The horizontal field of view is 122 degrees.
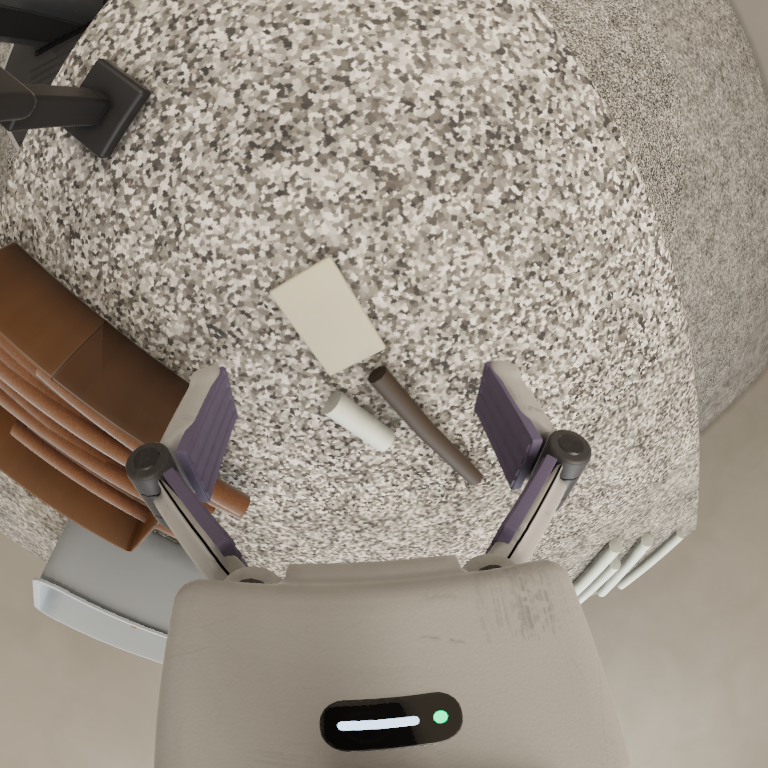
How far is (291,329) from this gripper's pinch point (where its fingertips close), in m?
0.165

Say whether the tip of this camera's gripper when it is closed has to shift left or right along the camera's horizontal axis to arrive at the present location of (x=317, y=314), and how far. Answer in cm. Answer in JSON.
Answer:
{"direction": "left", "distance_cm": 4.1}

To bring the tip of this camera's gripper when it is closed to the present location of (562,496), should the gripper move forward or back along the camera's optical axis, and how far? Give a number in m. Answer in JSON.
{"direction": "back", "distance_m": 0.045}

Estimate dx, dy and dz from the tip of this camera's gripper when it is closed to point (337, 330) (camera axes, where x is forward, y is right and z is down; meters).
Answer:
(0.145, -0.026, -0.044)

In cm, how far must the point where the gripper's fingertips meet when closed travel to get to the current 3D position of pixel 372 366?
17.4

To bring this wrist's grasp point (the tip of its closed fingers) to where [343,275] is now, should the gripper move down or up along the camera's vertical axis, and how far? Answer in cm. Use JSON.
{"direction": "up", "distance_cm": 8.2}

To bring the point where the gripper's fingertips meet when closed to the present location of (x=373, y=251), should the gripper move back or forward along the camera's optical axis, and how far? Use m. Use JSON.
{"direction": "forward", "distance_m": 0.115}

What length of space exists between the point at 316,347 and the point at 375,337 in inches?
1.91

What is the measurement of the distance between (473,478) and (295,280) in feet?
0.922

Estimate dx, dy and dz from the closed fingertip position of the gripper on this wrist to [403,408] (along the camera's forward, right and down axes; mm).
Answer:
(178, 27, 20)

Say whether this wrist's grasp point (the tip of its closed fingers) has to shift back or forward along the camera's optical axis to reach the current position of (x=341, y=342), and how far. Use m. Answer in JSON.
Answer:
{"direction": "forward", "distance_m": 0.151}

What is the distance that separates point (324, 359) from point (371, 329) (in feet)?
0.154

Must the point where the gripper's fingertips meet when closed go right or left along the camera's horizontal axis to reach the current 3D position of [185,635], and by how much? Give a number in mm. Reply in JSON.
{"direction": "left", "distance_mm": 20}

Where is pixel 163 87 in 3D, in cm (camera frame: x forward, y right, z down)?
(15.4, -15.2, -20.4)

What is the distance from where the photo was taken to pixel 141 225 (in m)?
0.212

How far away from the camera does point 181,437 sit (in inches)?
3.72

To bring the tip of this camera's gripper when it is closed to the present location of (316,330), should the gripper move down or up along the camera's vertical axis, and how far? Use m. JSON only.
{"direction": "up", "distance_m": 0.044}

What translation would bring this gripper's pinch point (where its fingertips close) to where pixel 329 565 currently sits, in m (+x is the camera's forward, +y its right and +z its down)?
(-0.078, 0.001, 0.031)

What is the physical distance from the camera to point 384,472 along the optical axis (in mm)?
394

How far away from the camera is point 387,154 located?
20.9 centimetres
